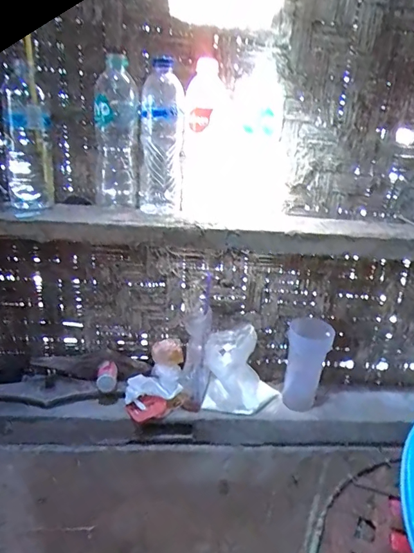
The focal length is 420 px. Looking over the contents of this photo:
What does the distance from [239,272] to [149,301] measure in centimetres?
17.5

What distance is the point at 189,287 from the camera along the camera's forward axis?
784 millimetres

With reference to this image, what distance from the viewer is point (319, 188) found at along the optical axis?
2.313ft

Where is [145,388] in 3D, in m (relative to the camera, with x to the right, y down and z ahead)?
(-0.113, 0.206, 0.783)

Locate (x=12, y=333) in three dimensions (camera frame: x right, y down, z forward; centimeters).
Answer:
(-36.2, 10.6, 79.2)

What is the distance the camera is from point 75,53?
1.788 ft

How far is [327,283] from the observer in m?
0.784

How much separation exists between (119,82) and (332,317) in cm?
55.0

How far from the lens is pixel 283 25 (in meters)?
0.593

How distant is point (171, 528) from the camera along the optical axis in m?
0.855

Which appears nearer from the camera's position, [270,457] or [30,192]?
[30,192]

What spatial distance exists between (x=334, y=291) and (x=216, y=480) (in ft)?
1.399

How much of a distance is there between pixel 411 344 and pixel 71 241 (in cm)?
67.2

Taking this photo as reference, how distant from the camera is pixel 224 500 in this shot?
841 mm

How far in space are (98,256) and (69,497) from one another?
0.451 meters

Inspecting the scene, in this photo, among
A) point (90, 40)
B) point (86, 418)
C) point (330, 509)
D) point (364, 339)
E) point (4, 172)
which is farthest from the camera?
point (364, 339)

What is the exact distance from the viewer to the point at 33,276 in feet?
2.489

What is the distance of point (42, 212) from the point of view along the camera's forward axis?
2.042 feet

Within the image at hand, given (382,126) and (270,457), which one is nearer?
(382,126)

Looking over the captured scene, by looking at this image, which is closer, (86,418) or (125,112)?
(125,112)

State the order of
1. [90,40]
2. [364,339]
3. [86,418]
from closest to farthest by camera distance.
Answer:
[90,40] < [86,418] < [364,339]

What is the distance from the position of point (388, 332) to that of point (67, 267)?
619 mm

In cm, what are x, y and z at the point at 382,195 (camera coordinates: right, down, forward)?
(29.5, -13.7, 71.3)
